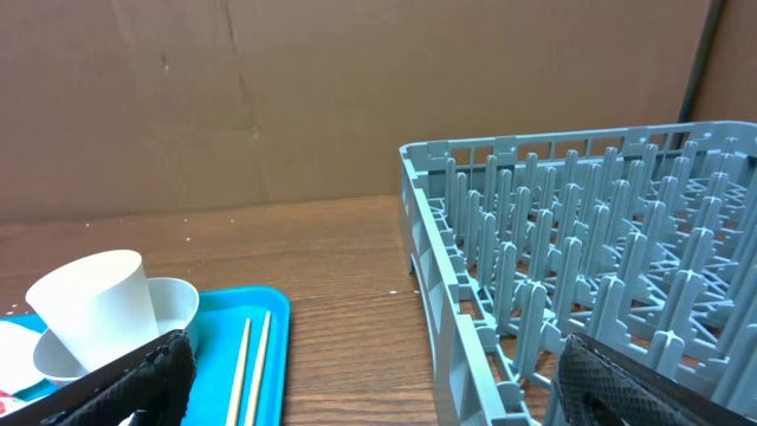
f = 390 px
Q: What's the left-right separation from the fingertips to the teal tray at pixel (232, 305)? Measure in cm.
A: 14.9 to the left
Q: Which direction, left or right, aligns the end effector with the white cup?
A: left
Q: Does the dish rack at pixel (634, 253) lie left or right of the jaws?
A: right
Q: How far in the gripper's pointing direction does the teal tray lie beyond the fingertips? Measure in cm. Digits only.
A: 24.5
Q: Robot self-check: advance 30 cm in gripper direction; still short of the white cup?
A: nope
